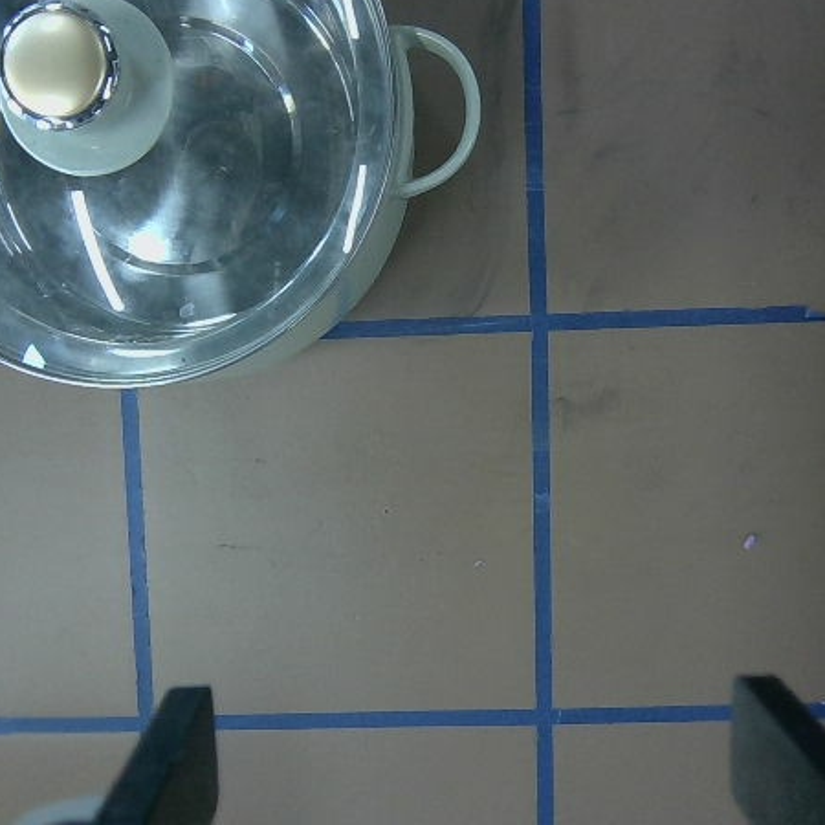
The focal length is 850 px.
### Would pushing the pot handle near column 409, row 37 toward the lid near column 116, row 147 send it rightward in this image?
no

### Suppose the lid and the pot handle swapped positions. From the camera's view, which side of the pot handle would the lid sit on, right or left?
right

